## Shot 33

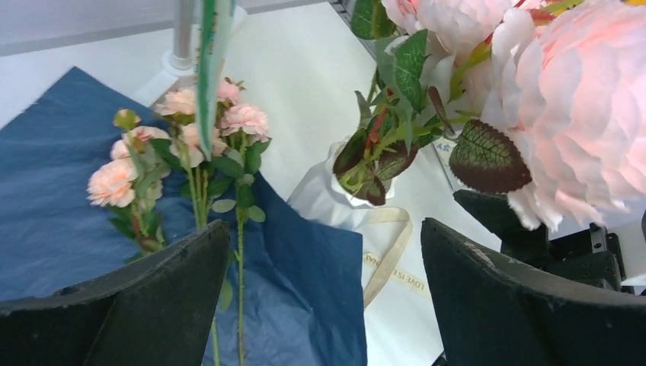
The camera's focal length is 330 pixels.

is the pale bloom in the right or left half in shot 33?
Left.
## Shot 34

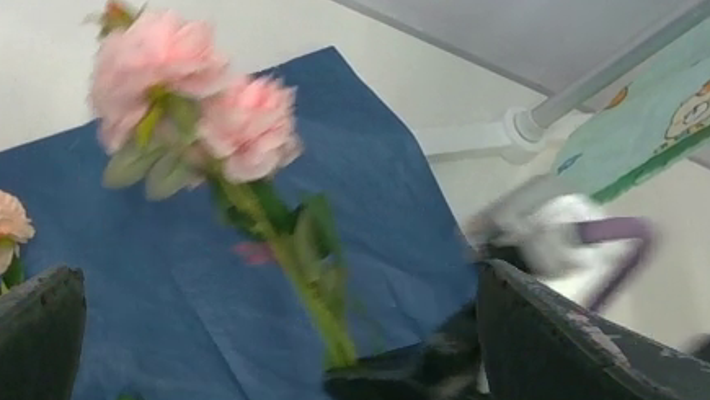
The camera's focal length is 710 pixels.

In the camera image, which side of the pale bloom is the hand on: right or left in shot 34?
Right.
